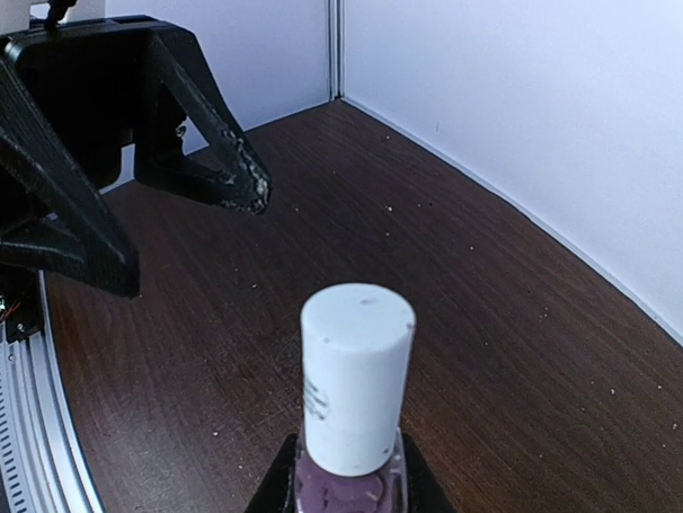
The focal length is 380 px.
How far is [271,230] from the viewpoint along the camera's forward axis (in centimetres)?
55.1

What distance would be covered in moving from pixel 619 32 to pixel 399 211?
0.419 meters

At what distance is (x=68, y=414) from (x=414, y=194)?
1.930ft

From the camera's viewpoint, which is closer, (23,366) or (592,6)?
(592,6)

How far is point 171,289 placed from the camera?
1.566 feet

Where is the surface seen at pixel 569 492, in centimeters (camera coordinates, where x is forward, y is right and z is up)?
(29.9, 23.9, -24.8)

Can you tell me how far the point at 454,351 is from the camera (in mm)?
421

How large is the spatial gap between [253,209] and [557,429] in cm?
40.9

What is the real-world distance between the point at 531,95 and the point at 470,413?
1.498 ft

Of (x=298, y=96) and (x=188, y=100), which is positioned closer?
(x=188, y=100)

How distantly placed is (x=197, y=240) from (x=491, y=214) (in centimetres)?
45.6

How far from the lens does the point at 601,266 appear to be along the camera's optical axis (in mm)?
516

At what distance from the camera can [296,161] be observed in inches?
26.34

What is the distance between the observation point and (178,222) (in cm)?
56.2

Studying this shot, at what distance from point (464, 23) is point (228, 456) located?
687mm

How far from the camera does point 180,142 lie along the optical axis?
146 mm

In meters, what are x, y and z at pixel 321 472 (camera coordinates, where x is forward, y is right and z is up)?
(0.061, -0.004, -0.039)

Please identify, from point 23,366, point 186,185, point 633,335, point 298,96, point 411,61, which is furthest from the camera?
point 298,96

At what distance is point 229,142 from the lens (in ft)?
0.369

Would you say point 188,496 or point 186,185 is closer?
point 186,185

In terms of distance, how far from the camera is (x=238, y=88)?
2.397ft

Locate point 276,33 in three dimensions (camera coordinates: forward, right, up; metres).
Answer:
(0.704, -0.137, 0.469)

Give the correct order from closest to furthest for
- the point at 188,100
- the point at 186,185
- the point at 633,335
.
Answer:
the point at 188,100, the point at 186,185, the point at 633,335
